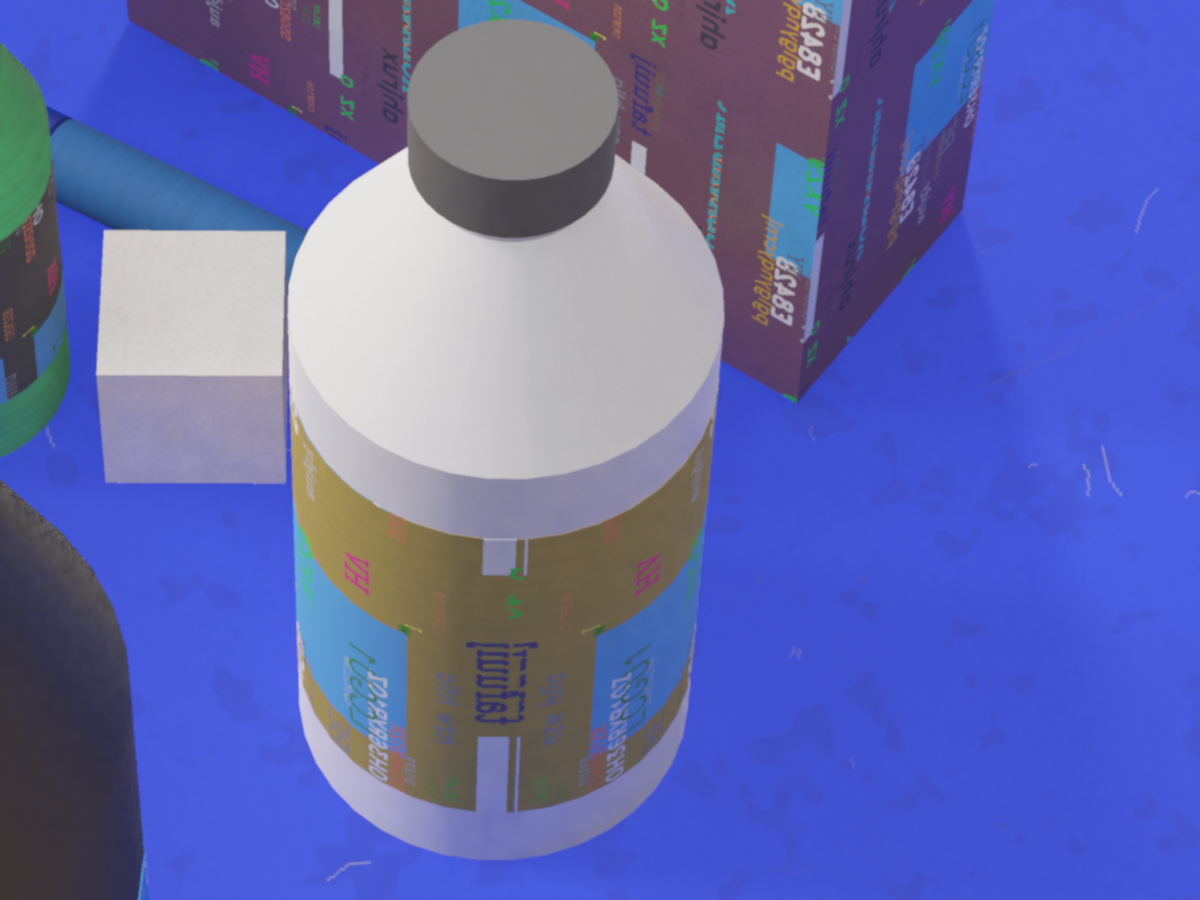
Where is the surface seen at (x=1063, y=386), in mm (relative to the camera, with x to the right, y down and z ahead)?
(82, -11, 831)

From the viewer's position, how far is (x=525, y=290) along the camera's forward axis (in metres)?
0.672

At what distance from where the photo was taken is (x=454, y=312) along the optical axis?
2.212 feet

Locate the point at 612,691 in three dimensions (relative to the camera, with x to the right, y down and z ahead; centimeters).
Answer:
(0.2, 3.8, 73.8)

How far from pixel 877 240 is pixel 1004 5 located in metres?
0.086

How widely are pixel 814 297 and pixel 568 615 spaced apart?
11.1 cm

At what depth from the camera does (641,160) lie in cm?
80.3

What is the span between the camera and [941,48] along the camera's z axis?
2.607ft

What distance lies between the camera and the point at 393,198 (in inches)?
26.82

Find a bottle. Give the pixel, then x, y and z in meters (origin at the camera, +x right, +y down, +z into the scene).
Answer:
(501, 459), at (-0.014, 0.001, 0.681)

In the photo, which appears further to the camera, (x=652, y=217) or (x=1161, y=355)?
(x=1161, y=355)

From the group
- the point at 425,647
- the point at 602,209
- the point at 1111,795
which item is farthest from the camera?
the point at 1111,795

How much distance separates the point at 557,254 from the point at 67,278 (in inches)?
7.42

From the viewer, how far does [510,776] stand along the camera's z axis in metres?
0.748

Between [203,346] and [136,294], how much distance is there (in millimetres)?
16

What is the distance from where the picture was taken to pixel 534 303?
2.208ft

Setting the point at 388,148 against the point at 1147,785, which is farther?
the point at 388,148

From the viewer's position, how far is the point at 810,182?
30.63 inches
